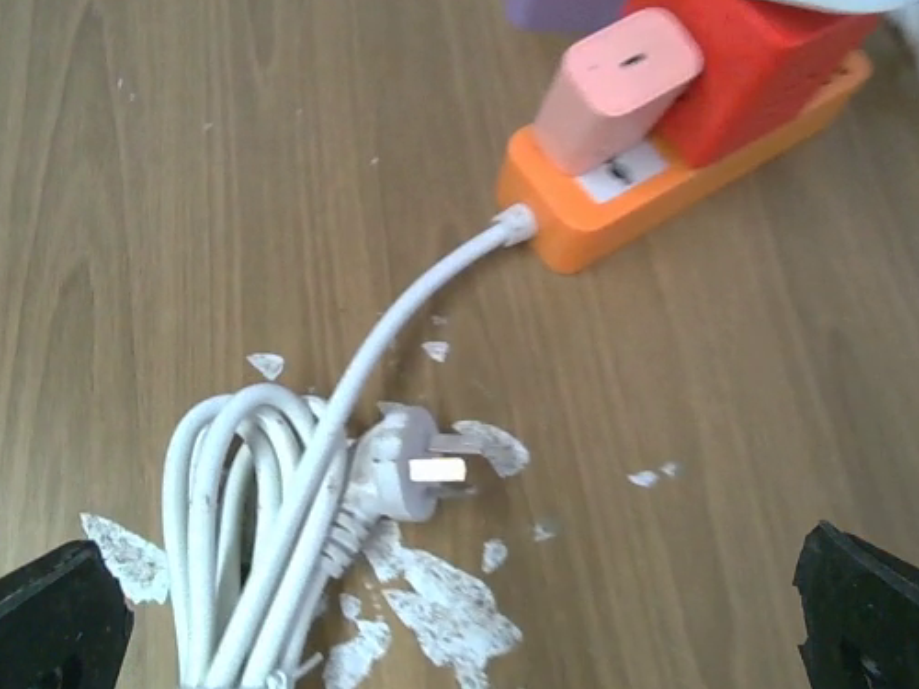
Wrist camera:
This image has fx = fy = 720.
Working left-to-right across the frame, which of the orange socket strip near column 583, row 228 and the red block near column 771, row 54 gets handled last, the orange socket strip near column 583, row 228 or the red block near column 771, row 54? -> the red block
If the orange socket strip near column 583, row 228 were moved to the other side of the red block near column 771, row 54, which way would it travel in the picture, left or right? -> right
